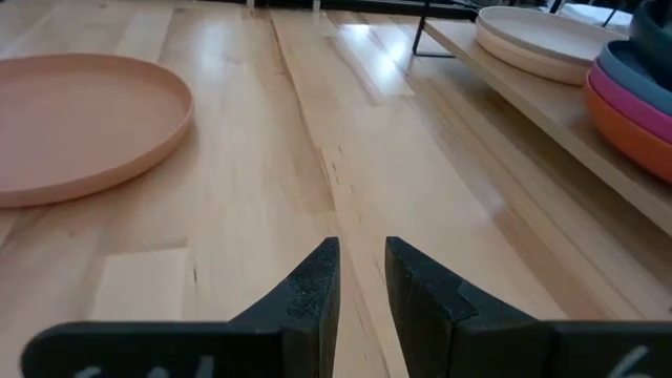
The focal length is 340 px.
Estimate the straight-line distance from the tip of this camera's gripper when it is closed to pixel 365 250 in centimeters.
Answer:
9.8

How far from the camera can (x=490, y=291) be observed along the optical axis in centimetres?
19.5

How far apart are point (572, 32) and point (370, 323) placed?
46.2cm

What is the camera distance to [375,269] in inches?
7.71

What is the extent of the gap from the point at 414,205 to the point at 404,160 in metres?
0.05

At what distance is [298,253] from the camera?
0.645 ft

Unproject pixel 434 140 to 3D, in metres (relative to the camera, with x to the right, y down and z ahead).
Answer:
(0.089, -0.046, 0.312)

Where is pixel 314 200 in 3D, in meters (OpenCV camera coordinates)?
(-0.015, 0.006, 0.232)

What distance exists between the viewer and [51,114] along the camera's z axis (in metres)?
0.26

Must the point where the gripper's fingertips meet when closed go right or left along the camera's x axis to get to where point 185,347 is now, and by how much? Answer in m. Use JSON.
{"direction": "left", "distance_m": 0.026}

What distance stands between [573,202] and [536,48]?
15.3cm

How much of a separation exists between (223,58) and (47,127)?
188 millimetres

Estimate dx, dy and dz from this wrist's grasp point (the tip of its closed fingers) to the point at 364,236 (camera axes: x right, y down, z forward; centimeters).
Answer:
(0.7, 1.0, 10.4)

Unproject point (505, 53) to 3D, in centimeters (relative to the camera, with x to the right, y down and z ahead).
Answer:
(17.3, -14.1, 34.7)

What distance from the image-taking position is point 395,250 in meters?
0.09

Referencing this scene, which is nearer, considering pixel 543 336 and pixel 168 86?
pixel 543 336

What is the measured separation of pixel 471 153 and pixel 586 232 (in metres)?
0.10

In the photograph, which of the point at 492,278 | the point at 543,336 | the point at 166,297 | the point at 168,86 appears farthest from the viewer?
the point at 168,86

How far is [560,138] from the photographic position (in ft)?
0.88

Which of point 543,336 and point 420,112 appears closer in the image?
point 543,336

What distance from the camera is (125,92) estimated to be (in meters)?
0.30

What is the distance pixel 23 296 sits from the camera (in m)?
0.16

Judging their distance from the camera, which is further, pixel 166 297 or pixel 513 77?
pixel 513 77

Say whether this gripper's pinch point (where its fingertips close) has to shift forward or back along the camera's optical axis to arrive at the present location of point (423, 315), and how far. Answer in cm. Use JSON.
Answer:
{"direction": "back", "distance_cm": 3.7}

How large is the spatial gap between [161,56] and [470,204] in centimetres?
34.4

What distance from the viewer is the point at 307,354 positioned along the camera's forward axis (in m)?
0.05

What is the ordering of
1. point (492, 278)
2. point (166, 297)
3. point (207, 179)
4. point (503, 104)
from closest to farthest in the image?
point (166, 297) < point (492, 278) < point (207, 179) < point (503, 104)
